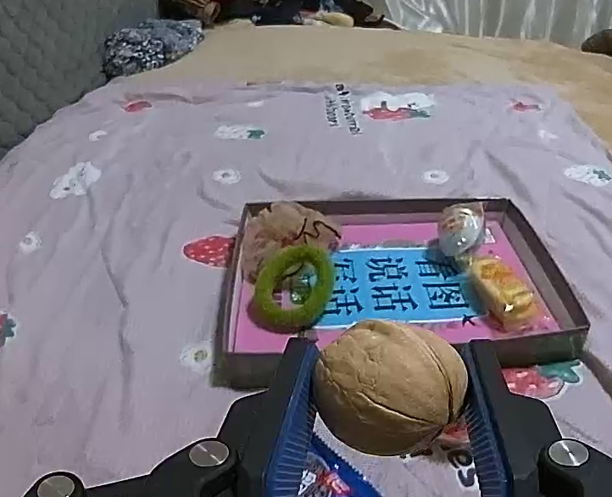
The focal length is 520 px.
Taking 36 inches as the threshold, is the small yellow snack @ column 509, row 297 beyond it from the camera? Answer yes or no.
no
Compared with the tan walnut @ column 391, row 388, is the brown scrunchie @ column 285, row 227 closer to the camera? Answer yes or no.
no
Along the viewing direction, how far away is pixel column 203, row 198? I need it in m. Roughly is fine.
Somewhere near 0.64 metres.
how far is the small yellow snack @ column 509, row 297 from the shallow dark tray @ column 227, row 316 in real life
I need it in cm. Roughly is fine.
roughly 24 centimetres
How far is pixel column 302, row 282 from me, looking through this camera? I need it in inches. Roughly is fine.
Roughly 19 inches from the viewpoint.
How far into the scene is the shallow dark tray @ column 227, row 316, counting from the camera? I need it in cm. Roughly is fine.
About 43 centimetres.
